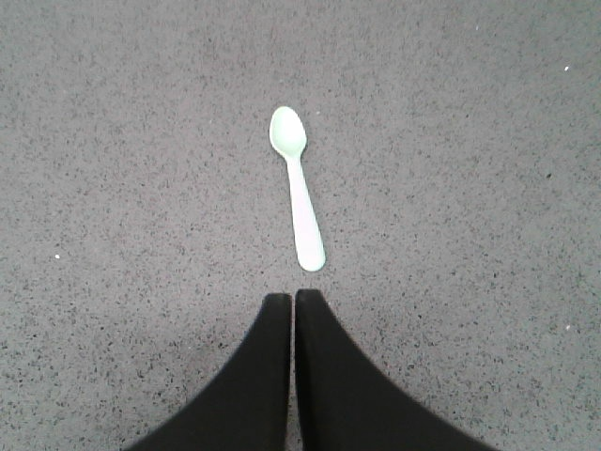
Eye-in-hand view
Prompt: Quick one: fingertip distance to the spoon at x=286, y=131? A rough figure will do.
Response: 31 cm, roughly.

